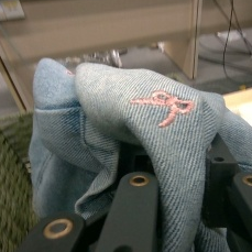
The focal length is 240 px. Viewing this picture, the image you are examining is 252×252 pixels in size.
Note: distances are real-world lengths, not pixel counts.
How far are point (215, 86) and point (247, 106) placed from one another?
4.407 ft

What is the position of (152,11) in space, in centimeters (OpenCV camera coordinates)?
(16.9, -72.1, 149.2)

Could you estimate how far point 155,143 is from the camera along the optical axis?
0.077 m

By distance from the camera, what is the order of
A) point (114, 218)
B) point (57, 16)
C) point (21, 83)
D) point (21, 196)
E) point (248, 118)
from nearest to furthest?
point (114, 218), point (21, 196), point (248, 118), point (57, 16), point (21, 83)

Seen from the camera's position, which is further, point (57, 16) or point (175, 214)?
point (57, 16)

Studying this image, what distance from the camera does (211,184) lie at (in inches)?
3.05

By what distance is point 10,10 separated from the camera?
1.318m

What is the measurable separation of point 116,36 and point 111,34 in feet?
0.107

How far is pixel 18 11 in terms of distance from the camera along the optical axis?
4.361 ft

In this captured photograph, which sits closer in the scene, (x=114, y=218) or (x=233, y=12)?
(x=114, y=218)

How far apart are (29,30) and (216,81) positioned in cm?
128.0

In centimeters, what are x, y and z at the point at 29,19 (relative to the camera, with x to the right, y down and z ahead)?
(-51.3, -57.6, 137.5)

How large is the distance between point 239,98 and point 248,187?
47.4 cm

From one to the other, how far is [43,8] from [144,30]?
1.962 ft

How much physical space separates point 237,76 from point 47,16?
1.366 meters

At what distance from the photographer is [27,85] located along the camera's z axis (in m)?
1.740

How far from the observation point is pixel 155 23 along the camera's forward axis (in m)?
1.547

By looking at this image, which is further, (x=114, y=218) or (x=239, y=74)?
(x=239, y=74)

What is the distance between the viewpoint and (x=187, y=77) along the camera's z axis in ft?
6.172

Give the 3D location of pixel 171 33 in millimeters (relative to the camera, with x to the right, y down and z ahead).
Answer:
(312, -635, 1611)

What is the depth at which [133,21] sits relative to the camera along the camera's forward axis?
1511 millimetres

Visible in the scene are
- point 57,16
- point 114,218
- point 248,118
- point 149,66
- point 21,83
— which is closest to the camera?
point 114,218

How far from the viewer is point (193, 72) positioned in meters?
1.832
